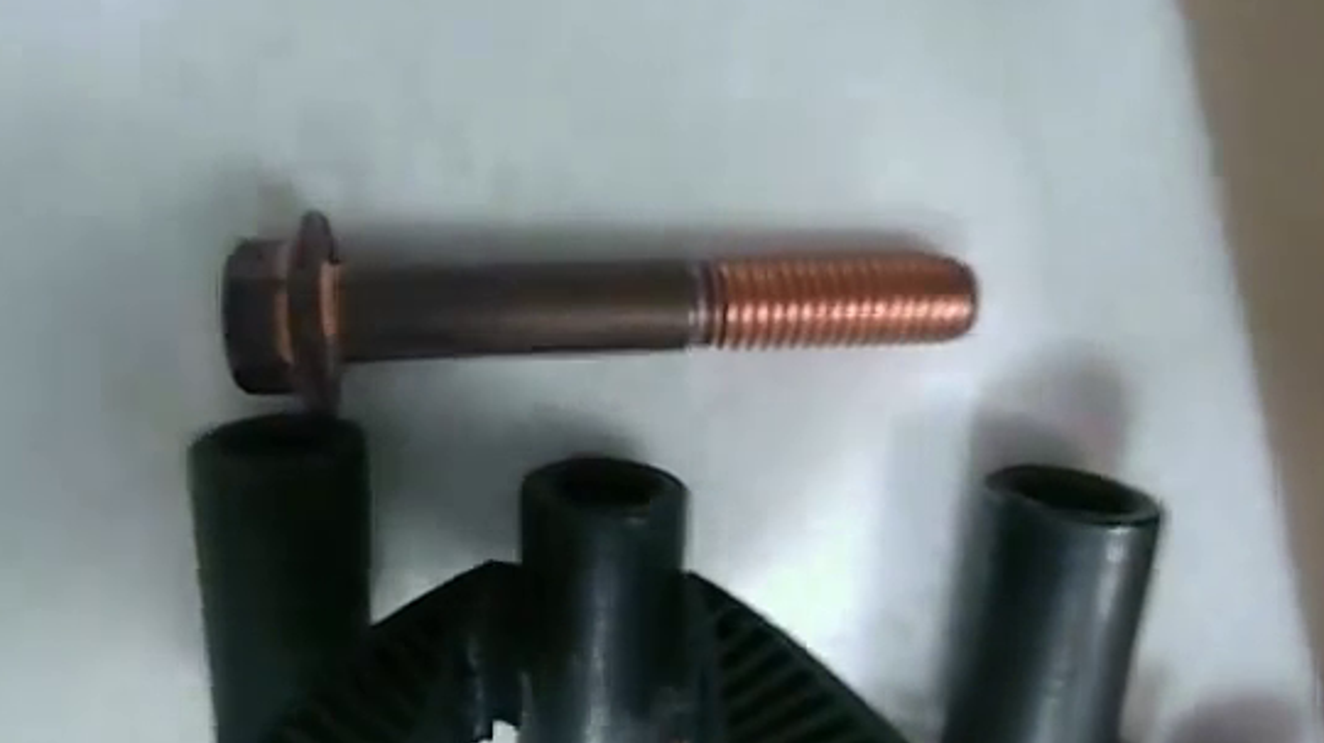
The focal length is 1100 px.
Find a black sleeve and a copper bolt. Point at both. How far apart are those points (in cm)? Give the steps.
Black sleeve: pixel (601, 658), depth ≈ 12.5 cm
Copper bolt: pixel (597, 305), depth ≈ 13.0 cm
Gap across the image ≈ 4.1 cm
Depth gap = 13.0 - 12.5 = 0.5 cm
Straight-line distance = √(gap across the image² + depth gap²) = √(4.1² + 0.5²) = 4.1 cm
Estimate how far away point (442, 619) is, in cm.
12.4
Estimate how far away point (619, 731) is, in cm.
12.8
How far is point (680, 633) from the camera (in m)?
0.13
